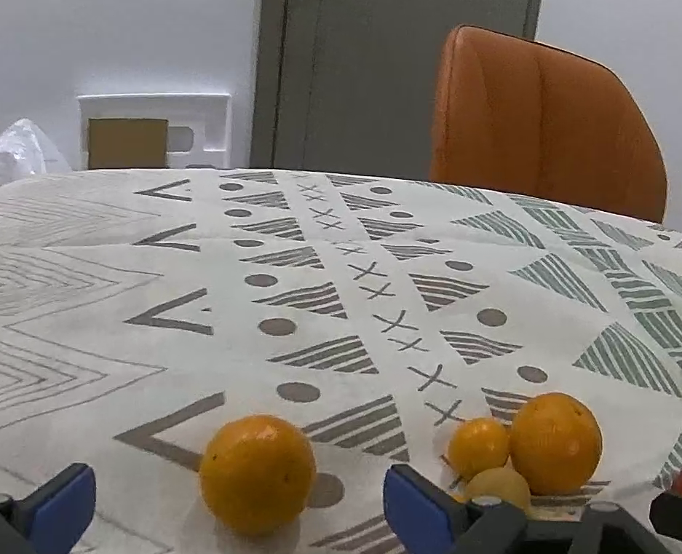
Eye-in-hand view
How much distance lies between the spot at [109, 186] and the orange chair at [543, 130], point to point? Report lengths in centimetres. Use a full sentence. The segment joining the spot at [109, 186] and the orange chair at [543, 130] has a length of 67.1 centimeters.
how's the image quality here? it's evenly lit and clear enough to make things out, though a bit soft and grainy.
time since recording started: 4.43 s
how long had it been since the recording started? it had been 4.43 s since the recording started.
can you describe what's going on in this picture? a gripper with blue pads is reaching over a table covered in a white cloth with grey and green geometric patterns. one orange fruit sits between the fingers, and a small cluster of round fruits is off to the right. behind the table there's a brown-orange chair back, a grey door and pale walls.
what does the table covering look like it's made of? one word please fabric
